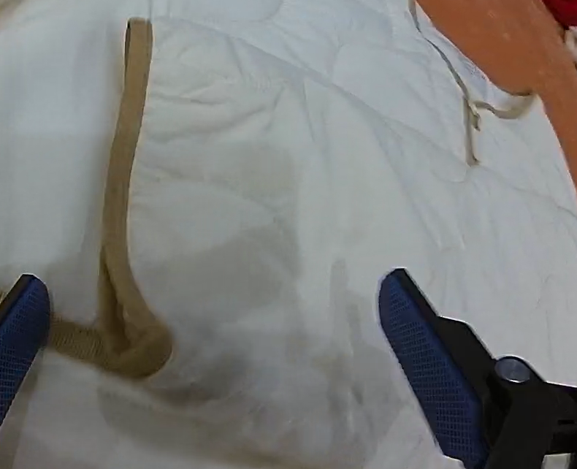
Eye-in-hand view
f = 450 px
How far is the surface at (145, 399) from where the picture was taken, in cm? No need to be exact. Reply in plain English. 12 centimeters or so.
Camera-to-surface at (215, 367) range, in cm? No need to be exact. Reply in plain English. About 13 centimeters from the camera.
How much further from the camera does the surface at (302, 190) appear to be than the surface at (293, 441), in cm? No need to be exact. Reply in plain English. It's 3 centimeters farther away.
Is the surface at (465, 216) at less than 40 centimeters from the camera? Yes.
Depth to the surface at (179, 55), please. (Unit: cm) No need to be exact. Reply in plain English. Around 14 centimeters.
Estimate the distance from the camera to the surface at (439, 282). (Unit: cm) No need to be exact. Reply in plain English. Looks like 21 centimeters.
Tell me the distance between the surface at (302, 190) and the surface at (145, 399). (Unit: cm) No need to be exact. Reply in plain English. I get 9 centimeters.
